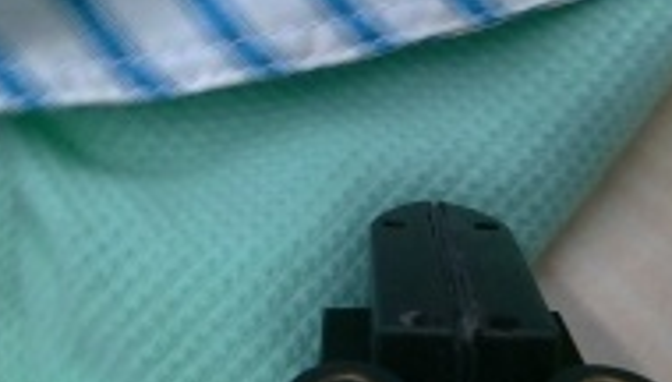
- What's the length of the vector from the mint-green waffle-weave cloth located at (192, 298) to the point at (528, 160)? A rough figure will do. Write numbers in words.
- Four centimetres
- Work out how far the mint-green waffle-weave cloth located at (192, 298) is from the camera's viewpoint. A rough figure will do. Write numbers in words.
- Nine centimetres
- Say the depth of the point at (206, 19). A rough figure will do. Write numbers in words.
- Eleven centimetres
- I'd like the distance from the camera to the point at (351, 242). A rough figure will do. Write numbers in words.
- Nine centimetres
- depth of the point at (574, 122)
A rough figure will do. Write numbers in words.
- Ten centimetres
